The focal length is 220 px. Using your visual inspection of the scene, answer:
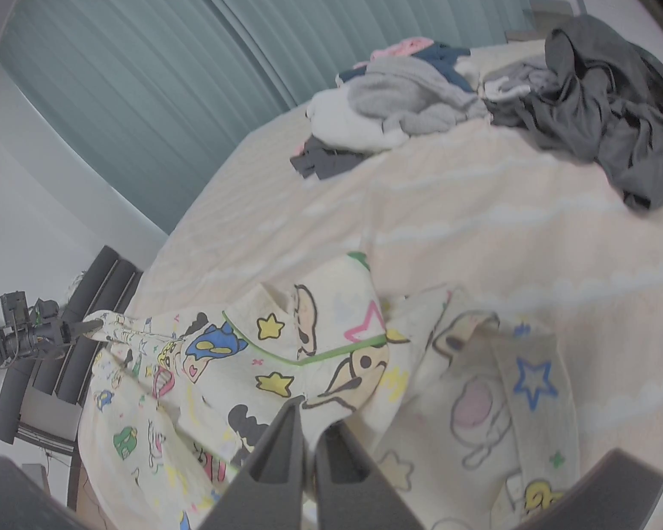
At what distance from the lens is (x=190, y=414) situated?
0.455 ft

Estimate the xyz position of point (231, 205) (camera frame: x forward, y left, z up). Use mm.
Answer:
(442, 211, 130)

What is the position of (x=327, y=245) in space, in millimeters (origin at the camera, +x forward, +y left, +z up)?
(220, 4, 19)

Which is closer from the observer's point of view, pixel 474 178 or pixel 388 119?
pixel 474 178

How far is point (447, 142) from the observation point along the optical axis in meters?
0.25

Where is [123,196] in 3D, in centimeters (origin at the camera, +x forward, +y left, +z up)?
(140.7, 178.8, 64.5)

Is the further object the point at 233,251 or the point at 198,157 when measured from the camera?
the point at 198,157

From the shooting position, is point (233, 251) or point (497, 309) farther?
point (233, 251)

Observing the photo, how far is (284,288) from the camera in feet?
0.68

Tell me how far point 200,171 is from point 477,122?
173.5cm

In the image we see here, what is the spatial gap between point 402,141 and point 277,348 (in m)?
0.30

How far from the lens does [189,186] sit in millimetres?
1513

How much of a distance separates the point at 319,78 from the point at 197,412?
1.44m

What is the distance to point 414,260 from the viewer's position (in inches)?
6.68

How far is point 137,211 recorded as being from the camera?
1524 mm

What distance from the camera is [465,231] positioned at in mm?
166

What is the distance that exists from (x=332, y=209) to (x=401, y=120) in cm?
16.6

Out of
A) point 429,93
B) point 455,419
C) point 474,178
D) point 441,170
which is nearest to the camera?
point 455,419

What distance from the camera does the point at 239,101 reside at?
1079 mm

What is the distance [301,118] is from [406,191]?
696mm

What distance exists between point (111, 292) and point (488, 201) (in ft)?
6.92

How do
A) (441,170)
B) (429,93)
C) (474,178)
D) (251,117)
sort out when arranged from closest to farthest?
(474,178) → (441,170) → (429,93) → (251,117)

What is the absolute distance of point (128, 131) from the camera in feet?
3.41
